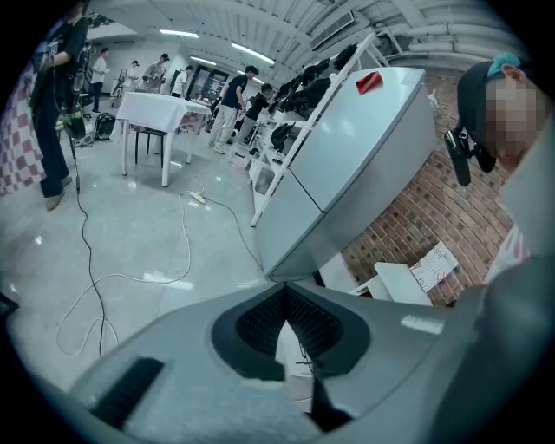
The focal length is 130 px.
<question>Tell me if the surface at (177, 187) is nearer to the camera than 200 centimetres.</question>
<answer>Yes.</answer>
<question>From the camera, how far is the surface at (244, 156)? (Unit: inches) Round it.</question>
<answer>Close to 82 inches.</answer>
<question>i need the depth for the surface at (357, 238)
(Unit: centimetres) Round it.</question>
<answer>99 centimetres or so.</answer>
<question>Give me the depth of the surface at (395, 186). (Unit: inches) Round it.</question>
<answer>26 inches.</answer>
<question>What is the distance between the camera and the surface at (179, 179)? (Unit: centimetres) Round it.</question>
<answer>Roughly 123 centimetres.</answer>
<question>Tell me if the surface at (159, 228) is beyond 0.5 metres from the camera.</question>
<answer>Yes.</answer>
